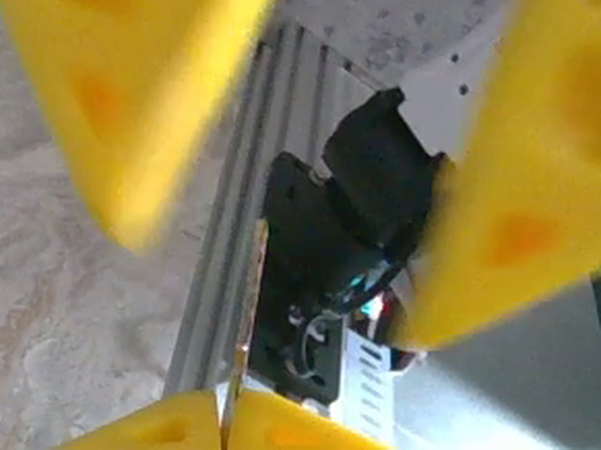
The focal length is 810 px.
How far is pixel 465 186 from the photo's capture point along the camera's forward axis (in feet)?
0.245

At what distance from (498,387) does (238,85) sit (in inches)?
12.02

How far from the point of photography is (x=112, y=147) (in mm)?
77

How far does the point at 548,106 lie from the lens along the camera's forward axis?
0.240 ft

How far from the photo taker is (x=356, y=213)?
50.4 centimetres

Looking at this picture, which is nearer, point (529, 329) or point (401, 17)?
point (529, 329)

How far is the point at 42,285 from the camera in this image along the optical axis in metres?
0.412

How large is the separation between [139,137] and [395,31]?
2.427 feet

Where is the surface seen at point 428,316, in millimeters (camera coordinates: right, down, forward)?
(12, 8, 79)

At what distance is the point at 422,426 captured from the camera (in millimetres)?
557

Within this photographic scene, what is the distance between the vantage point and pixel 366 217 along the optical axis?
1.608 ft

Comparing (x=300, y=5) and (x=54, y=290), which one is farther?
(x=300, y=5)

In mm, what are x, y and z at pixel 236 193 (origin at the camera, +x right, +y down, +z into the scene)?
(-46, -23, 567)

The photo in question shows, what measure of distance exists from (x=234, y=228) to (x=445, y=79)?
18.1 centimetres

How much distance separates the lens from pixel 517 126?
0.072 metres

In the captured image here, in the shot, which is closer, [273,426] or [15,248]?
[273,426]

